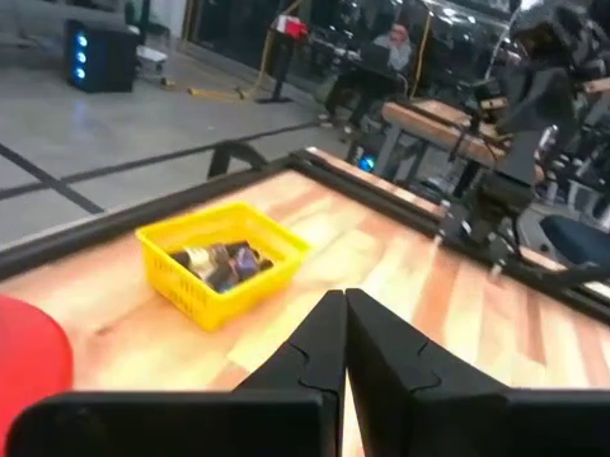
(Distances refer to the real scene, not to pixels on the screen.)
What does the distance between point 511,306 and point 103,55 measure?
3.535m

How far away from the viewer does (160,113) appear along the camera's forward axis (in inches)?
131.09

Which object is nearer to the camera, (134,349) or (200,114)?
(134,349)

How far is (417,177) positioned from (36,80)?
9.751 feet

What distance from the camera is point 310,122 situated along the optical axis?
4.238m

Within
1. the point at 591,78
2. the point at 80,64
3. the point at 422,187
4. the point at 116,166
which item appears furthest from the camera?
the point at 80,64

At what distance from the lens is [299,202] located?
2.256 feet

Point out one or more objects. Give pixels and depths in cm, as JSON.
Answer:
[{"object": "yellow bin", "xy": [223, 259], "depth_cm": 43.6}]

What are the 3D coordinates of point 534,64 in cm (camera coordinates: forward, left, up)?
(44.4, -25.1, 18.0)

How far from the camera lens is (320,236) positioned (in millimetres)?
609

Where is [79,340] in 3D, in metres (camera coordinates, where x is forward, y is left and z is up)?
(0.332, 0.182, -0.091)

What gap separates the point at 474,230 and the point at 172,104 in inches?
134.65

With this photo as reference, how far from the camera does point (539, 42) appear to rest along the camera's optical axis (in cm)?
43.1

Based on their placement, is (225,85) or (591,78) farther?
(225,85)

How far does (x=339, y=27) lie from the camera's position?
3.737 m

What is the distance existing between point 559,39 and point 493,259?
369 mm

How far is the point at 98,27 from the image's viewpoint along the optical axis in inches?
122.41

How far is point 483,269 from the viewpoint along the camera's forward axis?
2.232 feet
